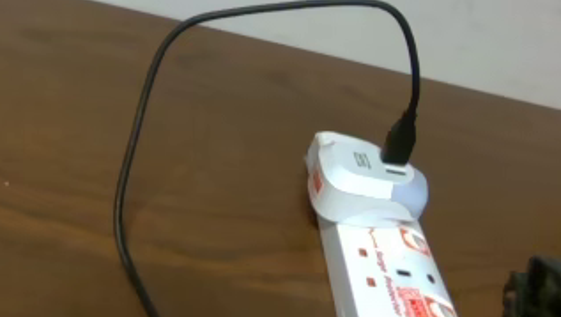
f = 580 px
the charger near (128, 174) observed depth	14.6in
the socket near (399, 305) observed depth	12.7in
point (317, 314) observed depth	13.0in
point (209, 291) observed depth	12.6in
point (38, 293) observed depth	11.2in
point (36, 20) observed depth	20.2in
